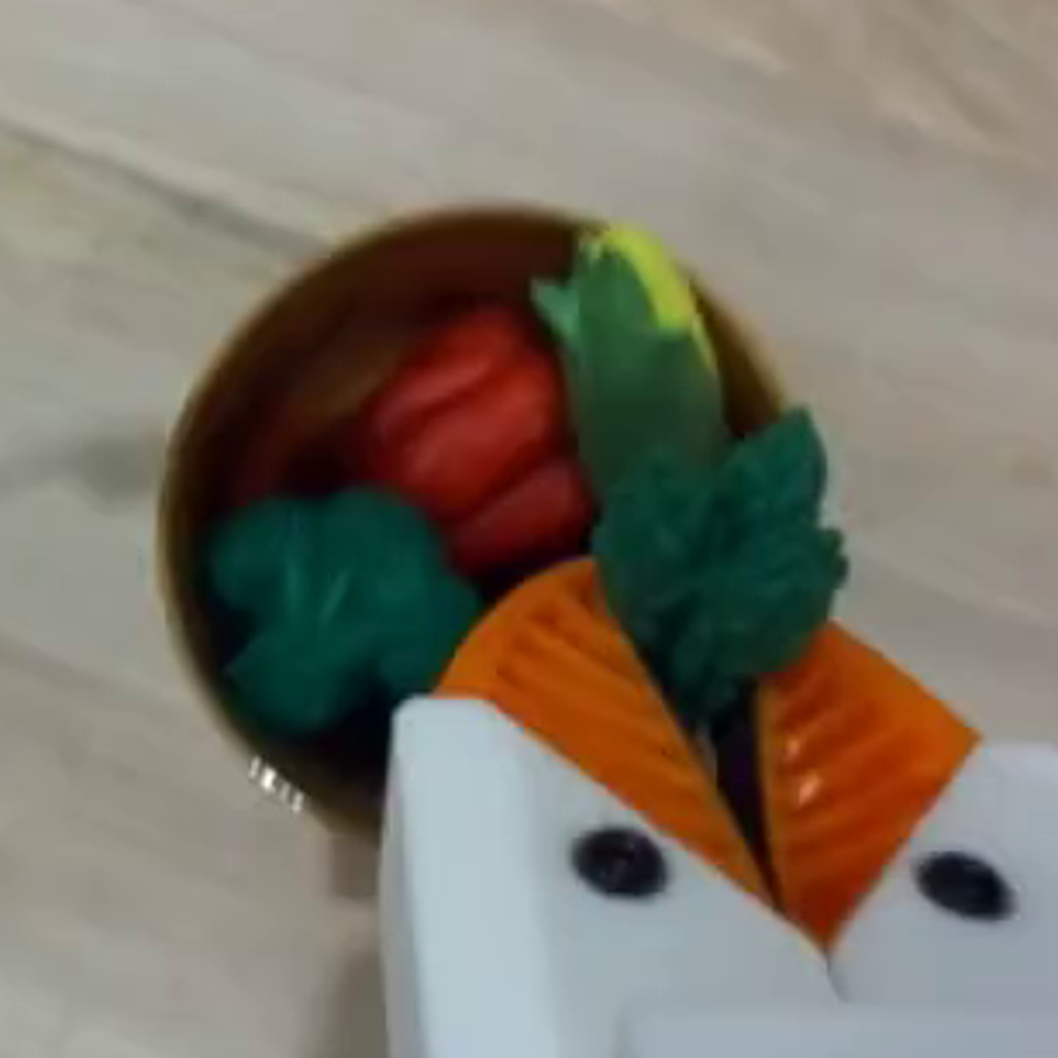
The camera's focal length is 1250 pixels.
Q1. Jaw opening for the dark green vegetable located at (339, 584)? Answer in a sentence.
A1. The true width of the dark green vegetable located at (339, 584) is 1.8in.

